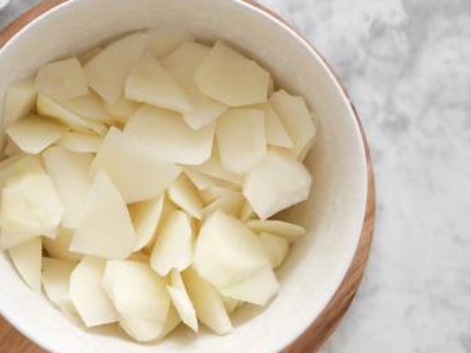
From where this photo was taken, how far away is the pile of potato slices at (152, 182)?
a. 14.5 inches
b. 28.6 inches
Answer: b
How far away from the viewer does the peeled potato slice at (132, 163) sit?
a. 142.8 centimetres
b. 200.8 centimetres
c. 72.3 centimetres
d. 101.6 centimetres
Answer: c
